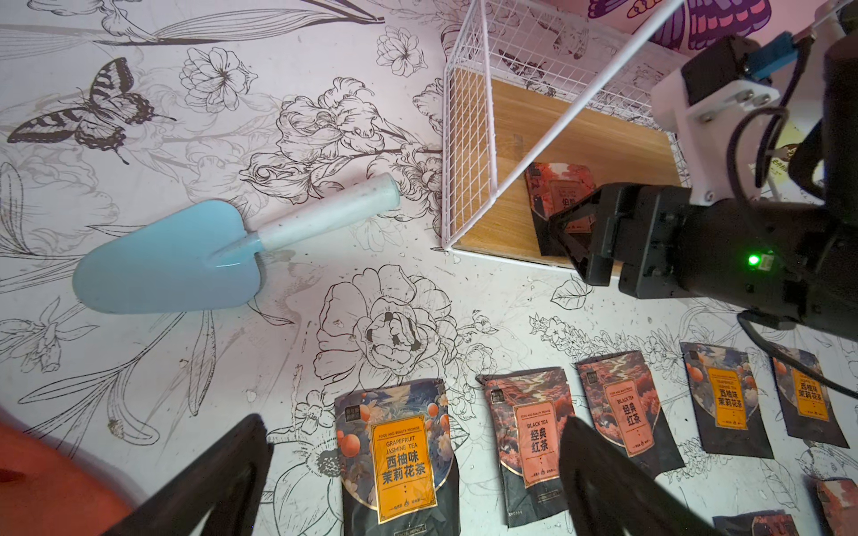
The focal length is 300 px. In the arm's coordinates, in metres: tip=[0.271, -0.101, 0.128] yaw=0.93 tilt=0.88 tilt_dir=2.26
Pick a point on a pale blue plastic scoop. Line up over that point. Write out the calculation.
Pale blue plastic scoop: at (183, 265)
Spot straight below the gripper: (365, 411)
Offset right in the picture ≈ -0.122 m
Offset up in the picture ≈ 0.081 m
Picture right, in the arm's axes = (cos(yaw), sin(yaw)) = (cos(0.93), sin(0.93)) = (0.598, 0.802)
Picture up, in the arm's axes = (-sin(yaw), cos(yaw)) = (-0.802, 0.598)
Move = offset right × picture right + offset up × picture up = -0.122 × (0.598, 0.802) + 0.081 × (-0.802, 0.598) = (-0.138, -0.049) m
Goal = tip + move = (0.271, -0.101) + (-0.138, -0.049) = (0.133, -0.150) m
Distance to move = √((-0.138)² + (-0.049)²) = 0.146 m
Lined up before moving (within 0.02 m)? 0.146 ≥ 0.02, so no
